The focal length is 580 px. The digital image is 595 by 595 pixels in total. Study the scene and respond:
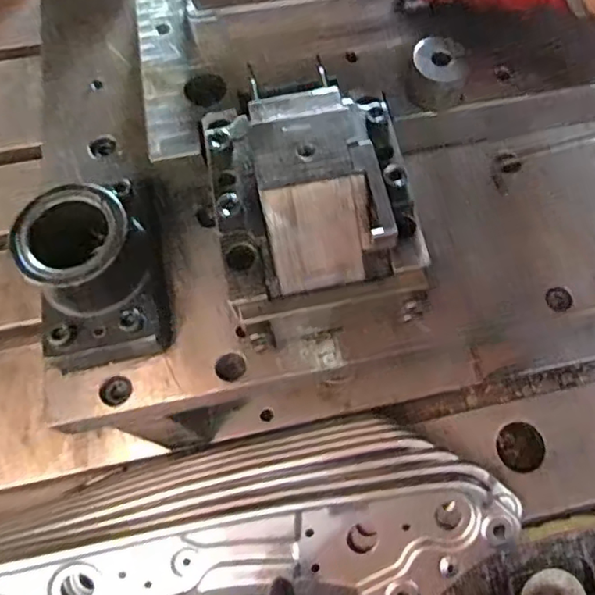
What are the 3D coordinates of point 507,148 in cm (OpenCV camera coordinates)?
(17.0, -12.1, 45.1)

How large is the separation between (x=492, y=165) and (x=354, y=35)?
150 mm

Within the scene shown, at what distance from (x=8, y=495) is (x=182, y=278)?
34.5 cm

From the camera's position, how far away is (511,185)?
0.44 m

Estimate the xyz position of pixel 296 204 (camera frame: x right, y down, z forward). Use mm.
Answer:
(0, -56, 346)

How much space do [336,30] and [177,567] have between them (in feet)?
1.44

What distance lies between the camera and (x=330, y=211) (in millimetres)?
350

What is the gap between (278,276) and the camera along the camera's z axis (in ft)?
1.20

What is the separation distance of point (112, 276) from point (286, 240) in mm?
120

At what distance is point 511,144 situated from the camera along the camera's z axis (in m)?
0.45

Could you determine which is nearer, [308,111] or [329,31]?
[308,111]

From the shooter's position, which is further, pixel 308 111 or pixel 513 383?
pixel 513 383

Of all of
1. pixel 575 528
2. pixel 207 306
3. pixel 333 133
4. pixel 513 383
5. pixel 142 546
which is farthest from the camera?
pixel 513 383

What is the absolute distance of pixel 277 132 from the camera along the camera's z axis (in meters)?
0.36

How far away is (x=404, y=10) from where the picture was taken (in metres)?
0.44

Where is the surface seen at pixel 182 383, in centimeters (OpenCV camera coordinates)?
(-7.6, 5.7, 41.1)

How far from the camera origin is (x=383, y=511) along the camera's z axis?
505mm

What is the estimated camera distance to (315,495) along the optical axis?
1.699 feet

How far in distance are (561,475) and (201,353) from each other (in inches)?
15.84

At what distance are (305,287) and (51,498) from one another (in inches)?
16.93

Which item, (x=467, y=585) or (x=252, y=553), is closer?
(x=252, y=553)

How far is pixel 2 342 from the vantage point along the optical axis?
69.2 centimetres

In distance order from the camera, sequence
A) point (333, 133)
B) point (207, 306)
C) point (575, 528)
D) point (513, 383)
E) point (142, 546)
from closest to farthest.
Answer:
1. point (333, 133)
2. point (207, 306)
3. point (142, 546)
4. point (575, 528)
5. point (513, 383)
